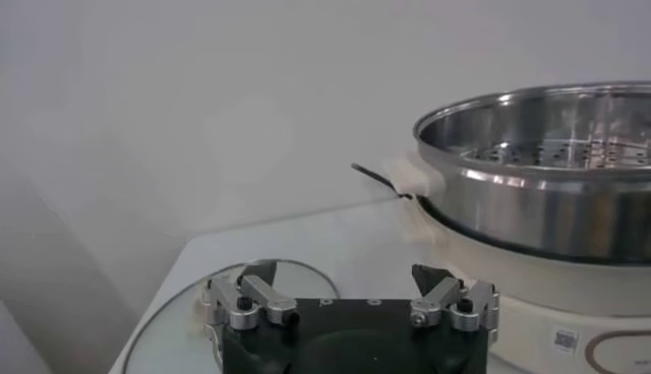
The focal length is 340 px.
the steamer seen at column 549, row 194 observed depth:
229 mm
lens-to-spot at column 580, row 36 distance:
578 mm
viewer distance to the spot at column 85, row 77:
544 mm
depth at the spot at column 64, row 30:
516 mm
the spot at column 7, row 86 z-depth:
541 mm
